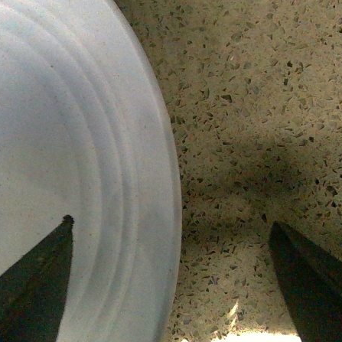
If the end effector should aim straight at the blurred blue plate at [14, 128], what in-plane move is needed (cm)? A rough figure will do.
Translate 6 cm to the left and 2 cm up.

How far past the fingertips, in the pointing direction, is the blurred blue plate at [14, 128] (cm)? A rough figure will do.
3 cm more.

